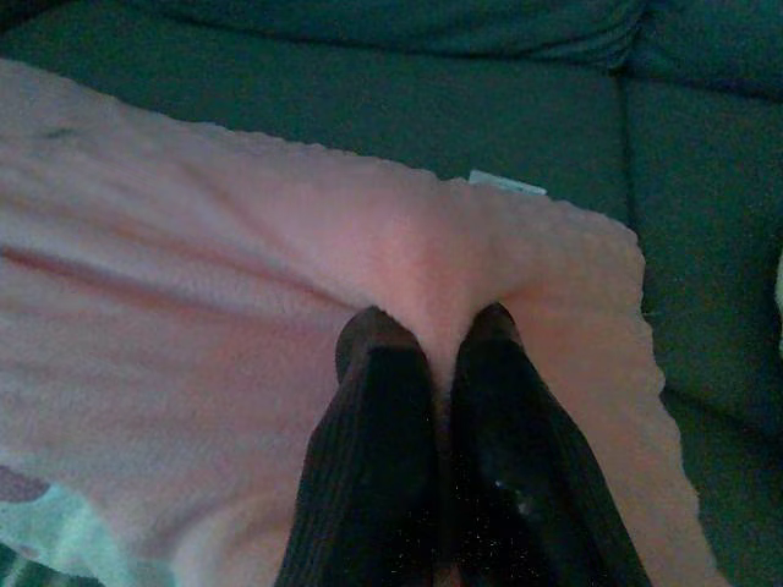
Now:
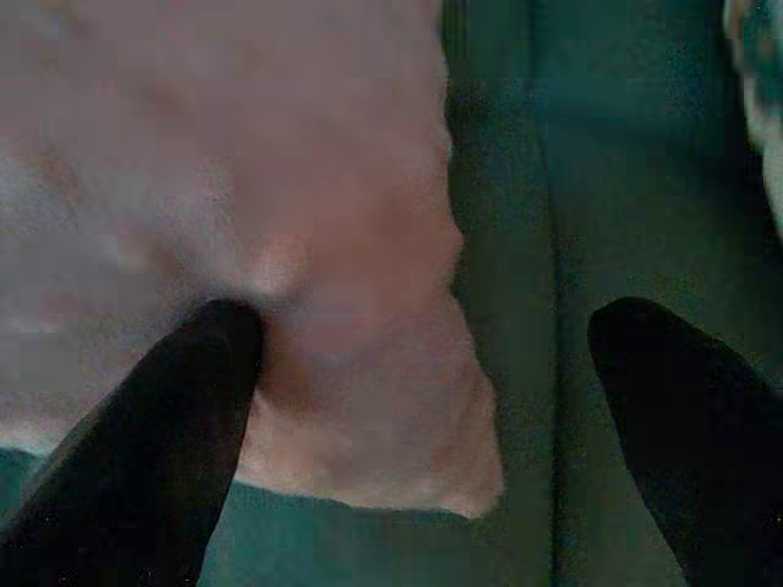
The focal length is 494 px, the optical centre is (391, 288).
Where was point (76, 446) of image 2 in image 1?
on the gripper
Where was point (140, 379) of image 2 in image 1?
on the gripper
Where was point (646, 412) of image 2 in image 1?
on the gripper
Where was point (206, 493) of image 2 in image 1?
on the gripper
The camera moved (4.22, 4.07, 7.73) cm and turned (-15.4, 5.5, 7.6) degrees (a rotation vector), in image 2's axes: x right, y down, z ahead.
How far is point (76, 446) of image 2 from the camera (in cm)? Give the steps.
In image 1: it moves with the camera, so can't triangulate
Depth by eye ≈ 5.9 cm
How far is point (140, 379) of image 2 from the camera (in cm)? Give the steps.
In image 1: it moves with the camera, so can't triangulate
Depth by eye ≈ 6.8 cm
